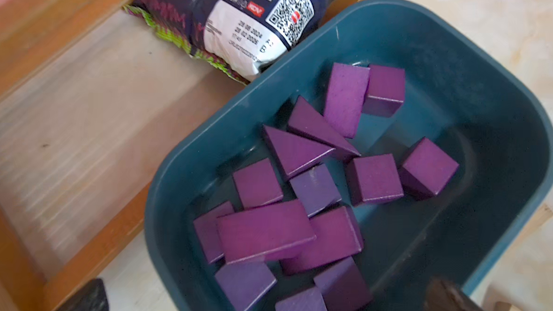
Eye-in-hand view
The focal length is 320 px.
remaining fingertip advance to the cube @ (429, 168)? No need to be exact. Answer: Roughly 12 centimeters
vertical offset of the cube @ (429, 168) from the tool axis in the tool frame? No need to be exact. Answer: Down: 5 centimeters
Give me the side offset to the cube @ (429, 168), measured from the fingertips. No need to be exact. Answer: Right: 12 centimeters
